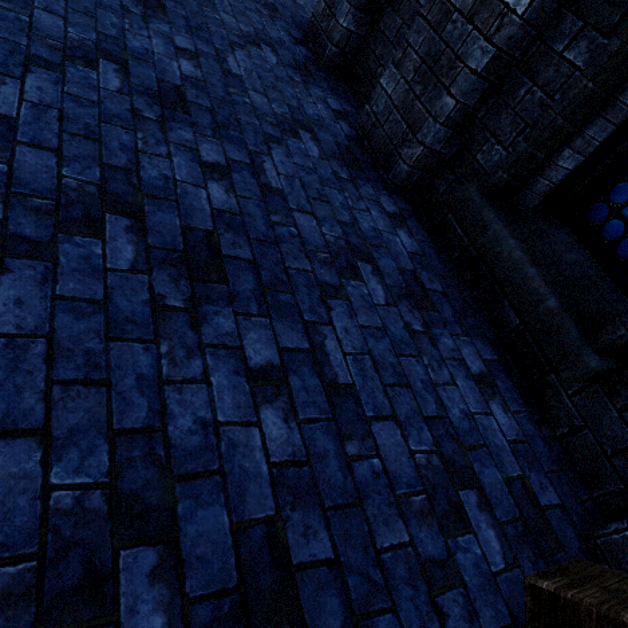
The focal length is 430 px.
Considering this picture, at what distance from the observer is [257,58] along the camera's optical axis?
4229mm

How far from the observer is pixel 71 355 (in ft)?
4.94

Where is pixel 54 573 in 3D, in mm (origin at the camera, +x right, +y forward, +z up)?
(-714, 1084, -714)

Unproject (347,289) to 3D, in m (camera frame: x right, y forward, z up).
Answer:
(0.19, 2.59, 0.13)

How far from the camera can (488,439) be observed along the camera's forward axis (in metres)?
2.34

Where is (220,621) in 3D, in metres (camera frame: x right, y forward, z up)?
(-0.28, 1.20, -0.93)

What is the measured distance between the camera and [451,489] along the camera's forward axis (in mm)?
1982

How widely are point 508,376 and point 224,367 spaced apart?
1.96 metres

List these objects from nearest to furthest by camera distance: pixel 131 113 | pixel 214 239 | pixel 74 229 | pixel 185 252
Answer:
pixel 74 229
pixel 185 252
pixel 214 239
pixel 131 113

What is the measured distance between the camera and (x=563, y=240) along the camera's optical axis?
3022mm

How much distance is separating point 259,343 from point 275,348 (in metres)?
0.08

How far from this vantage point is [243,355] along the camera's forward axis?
1889mm

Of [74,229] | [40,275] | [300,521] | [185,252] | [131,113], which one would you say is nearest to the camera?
[300,521]

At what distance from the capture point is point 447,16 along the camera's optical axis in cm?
346

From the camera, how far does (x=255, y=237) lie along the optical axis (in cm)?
247

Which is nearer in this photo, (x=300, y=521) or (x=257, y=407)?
(x=300, y=521)

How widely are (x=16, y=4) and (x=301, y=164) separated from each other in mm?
2033

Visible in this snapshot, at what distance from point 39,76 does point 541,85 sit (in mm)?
3107

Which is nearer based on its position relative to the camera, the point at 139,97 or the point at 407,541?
the point at 407,541

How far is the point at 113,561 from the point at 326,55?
5.20m

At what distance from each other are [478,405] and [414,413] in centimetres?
54

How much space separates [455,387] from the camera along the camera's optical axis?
2497 millimetres

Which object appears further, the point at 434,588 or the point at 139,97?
the point at 139,97
